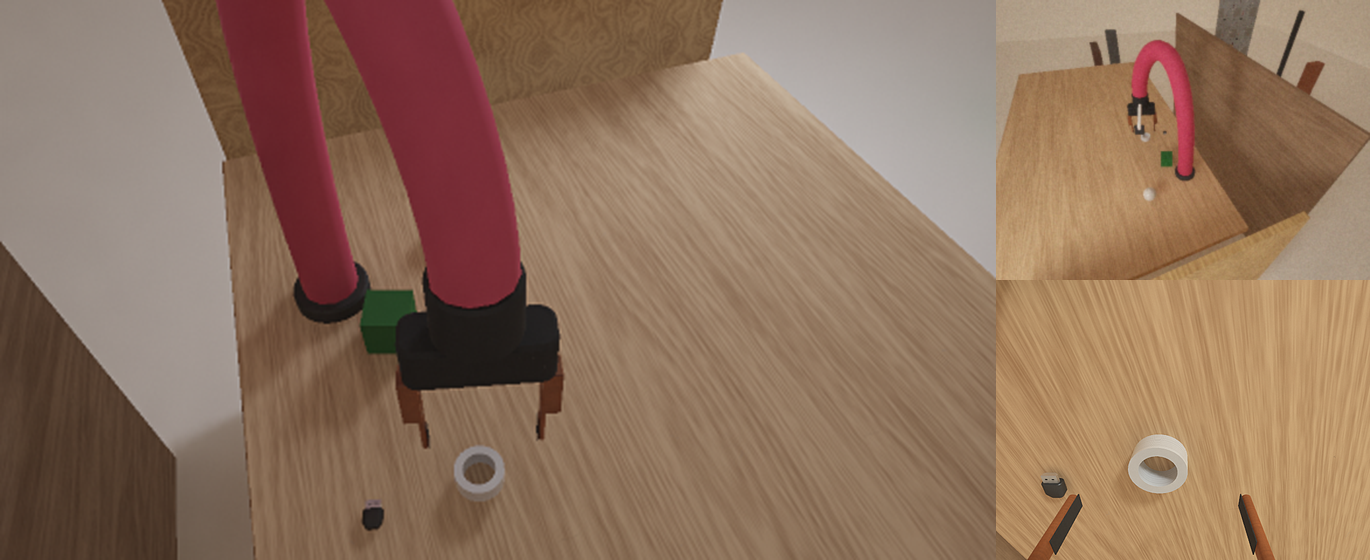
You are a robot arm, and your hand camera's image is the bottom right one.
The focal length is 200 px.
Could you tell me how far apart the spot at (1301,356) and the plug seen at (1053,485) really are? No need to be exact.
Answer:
9 inches
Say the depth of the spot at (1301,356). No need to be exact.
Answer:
5 inches
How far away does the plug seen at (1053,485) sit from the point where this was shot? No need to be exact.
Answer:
7 inches
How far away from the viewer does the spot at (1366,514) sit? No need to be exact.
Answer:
8 inches
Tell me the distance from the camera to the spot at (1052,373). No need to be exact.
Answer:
6 inches
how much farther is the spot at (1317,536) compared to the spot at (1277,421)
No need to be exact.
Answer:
3 inches
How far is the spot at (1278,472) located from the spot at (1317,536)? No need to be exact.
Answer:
5 inches
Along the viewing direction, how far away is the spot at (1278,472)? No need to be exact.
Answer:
7 inches
